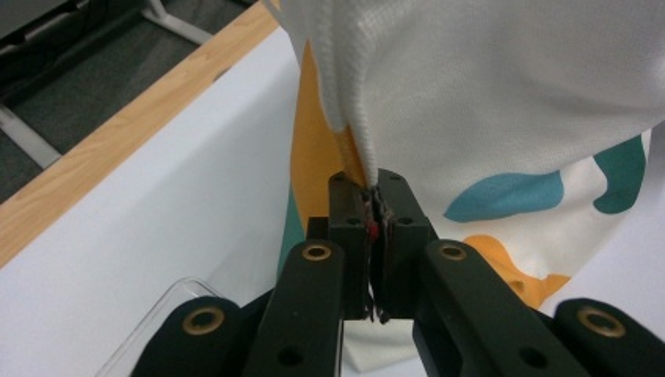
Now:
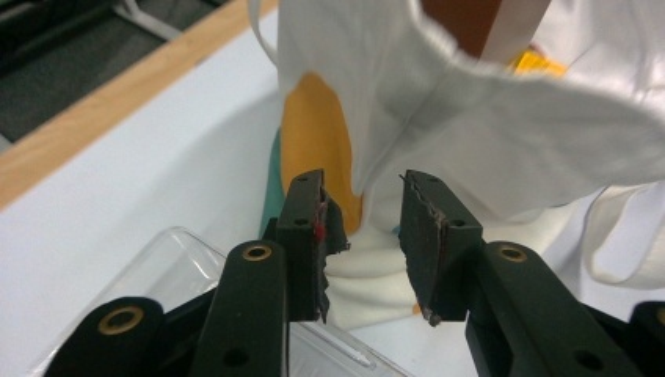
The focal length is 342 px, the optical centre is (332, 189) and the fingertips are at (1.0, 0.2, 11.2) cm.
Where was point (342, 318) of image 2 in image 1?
[363, 359]
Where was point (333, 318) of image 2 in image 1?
[354, 359]
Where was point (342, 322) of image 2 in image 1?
[363, 364]
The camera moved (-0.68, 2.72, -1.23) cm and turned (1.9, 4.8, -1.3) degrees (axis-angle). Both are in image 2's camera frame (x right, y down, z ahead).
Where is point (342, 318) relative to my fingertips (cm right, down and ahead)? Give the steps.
Match in image 1: (363, 359)
Lens distortion: small
With the camera's turn undone = (363, 359) rotated by (-1.9, -4.8, 1.3) degrees = (331, 373)
Disparity in y = 373 - 318 = 55 px
Pixels from centre = 373 - 189 = 184 px
Depth = (focal length * move down - pixels from centre * move ahead) / disparity = (342 * 2.72 - 184 * (-1.23)) / 55 = (930.24 - (-226.32)) / 55 = 1156.56 / 55 = 21.0 cm
Right of the camera = (x - centre x) * depth / focal length = (342 - 332) * 21.0 / 342 = 0.6 cm
Down from the camera = (y - centre y) * depth / focal length = (318 - 189) * 21.0 / 342 = 7.9 cm
From the fingertips = (right, down, depth) - fingertips = (0.6, 7.9, 21.0) - (1.0, 0.2, 11.2) = (-0.4, 7.7, 9.8) cm
Between the fingers? no
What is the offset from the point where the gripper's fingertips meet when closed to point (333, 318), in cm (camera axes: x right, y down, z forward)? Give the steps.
Match in image 1: (354, 359)
Lens distortion: small
With the camera's turn undone = (354, 359) rotated by (-1.9, -4.8, 1.3) degrees = (321, 373)
Disparity in y = 373 - 318 = 55 px
Pixels from centre = 373 - 189 = 184 px
Depth = (focal length * move down - pixels from centre * move ahead) / disparity = (342 * 2.72 - 184 * (-1.23)) / 55 = (930.24 - (-226.32)) / 55 = 1156.56 / 55 = 21.0 cm
Right of the camera = (x - centre x) * depth / focal length = (333 - 332) * 21.0 / 342 = 0.1 cm
Down from the camera = (y - centre y) * depth / focal length = (318 - 189) * 21.0 / 342 = 7.9 cm
From the fingertips = (right, down, depth) - fingertips = (0.1, 7.9, 21.0) - (1.0, 0.2, 11.2) = (-0.9, 7.7, 9.8) cm
Between the fingers? no
